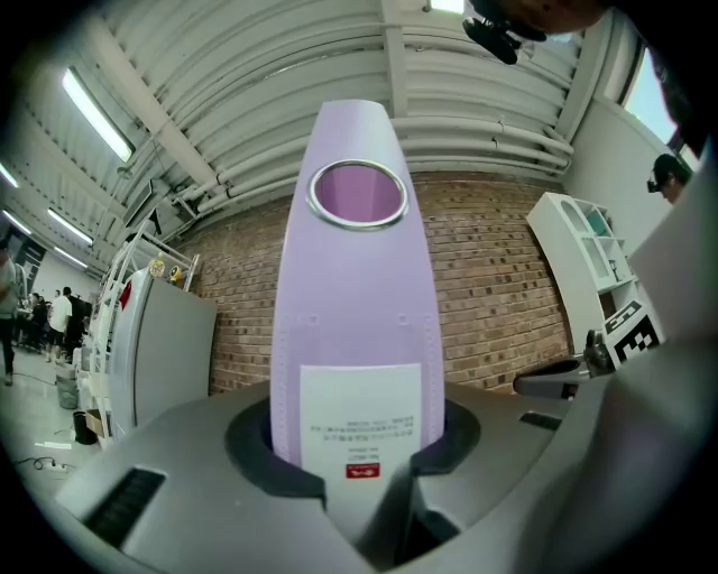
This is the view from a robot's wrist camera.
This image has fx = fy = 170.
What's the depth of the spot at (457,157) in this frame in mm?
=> 1069
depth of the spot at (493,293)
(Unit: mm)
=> 806
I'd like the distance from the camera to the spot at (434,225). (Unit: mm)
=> 1027
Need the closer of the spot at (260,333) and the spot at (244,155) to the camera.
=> spot at (260,333)
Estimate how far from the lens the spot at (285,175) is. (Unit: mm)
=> 1173
